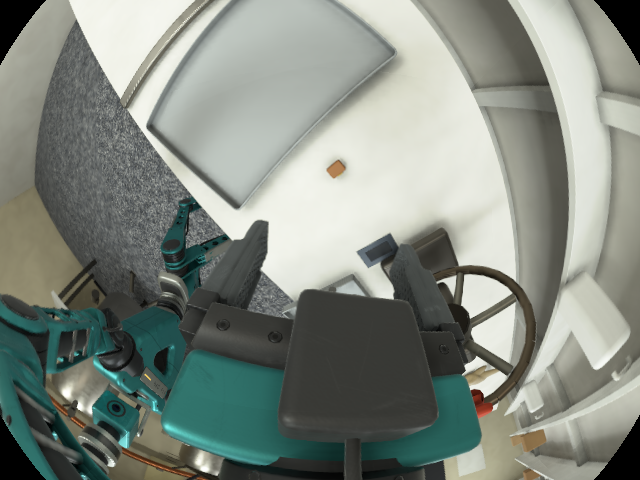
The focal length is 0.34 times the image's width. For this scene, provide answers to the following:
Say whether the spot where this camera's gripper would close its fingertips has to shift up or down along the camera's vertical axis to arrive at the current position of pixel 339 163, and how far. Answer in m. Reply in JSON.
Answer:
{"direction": "up", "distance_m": 0.139}

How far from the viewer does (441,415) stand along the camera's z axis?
4.3 cm

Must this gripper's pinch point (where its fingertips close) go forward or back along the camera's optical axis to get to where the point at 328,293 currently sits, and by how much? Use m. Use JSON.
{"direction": "back", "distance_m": 0.103}

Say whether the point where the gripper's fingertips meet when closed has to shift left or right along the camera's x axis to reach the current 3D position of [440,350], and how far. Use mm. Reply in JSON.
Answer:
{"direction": "right", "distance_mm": 35}

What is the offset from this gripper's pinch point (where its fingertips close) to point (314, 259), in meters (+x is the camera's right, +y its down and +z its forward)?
(-0.022, 0.038, 0.333)

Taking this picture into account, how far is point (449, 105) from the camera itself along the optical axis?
0.300 m

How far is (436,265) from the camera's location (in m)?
0.425

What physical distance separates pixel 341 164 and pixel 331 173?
0.94 inches

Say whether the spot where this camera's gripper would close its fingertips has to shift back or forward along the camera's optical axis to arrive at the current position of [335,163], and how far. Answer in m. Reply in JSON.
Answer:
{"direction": "forward", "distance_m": 0.207}

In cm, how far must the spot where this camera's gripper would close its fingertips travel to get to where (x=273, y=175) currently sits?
28.9

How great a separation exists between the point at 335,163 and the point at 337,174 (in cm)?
2.0

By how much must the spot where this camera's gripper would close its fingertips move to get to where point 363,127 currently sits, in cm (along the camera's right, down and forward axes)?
(6.6, -20.1, 18.4)

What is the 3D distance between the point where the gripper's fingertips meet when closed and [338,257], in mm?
329

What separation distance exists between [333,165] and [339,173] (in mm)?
18

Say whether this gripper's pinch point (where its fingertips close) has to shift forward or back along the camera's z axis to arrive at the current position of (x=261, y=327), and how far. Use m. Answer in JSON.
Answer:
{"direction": "back", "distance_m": 0.092}

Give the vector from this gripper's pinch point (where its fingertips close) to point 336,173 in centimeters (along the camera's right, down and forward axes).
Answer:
(2.0, -12.3, 21.6)

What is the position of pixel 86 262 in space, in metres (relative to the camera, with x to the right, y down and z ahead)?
(-3.474, 0.335, 1.921)

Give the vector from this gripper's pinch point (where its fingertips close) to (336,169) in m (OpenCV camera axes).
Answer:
(0.020, -0.129, 0.212)

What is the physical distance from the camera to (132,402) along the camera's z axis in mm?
1717

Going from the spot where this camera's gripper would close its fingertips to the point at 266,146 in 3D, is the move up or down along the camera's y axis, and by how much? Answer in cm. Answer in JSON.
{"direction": "up", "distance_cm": 17.5}
